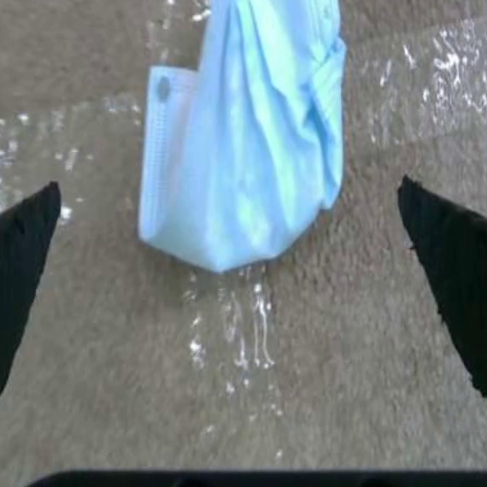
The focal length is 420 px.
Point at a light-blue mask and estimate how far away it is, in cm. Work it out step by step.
Location: (249, 141)
Edges: (147, 101), (341, 109)
Apparent size = √((341 - 147)² + (109 - 101)²) = 194 px
Actual size ≈ 9.3 cm
Distance from the camera = focal length · actual size / apparent size = 420 · 9.3 / 194 = 20.1 cm
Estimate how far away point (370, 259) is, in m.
0.22
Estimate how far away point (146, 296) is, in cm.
21.4
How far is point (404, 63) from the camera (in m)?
0.22
